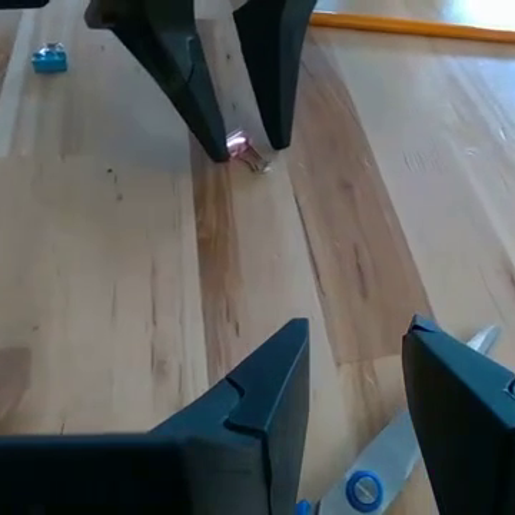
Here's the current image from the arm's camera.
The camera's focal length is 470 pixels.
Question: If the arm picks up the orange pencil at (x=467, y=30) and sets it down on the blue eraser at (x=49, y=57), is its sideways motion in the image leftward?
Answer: yes

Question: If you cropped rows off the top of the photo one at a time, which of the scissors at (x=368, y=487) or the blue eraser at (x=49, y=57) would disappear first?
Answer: the blue eraser

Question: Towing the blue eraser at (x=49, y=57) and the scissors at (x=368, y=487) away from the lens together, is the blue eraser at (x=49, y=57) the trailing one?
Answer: no

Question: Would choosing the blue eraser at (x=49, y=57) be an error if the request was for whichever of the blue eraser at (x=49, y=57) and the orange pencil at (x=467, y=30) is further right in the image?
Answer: yes

